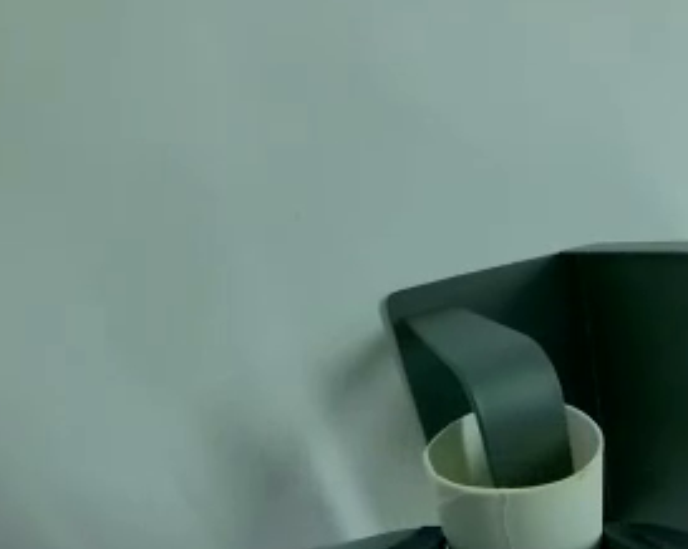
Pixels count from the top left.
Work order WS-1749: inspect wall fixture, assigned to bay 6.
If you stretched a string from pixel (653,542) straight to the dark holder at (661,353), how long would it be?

5.7 cm

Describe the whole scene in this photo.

A dark, angular object with a curved strip stands out against a plain, pale grey-green background. The end of the strip sits inside a pale, round, open-topped piece near the bottom. Soft shadows fall across the background to the left.

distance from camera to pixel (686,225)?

14.4 cm

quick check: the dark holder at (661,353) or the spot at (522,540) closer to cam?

the spot at (522,540)

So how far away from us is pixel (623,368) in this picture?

10.1 cm

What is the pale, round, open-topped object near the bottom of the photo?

A hollow cup or tube

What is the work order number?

WS-1749

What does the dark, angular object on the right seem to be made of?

Smooth plastic or painted metal

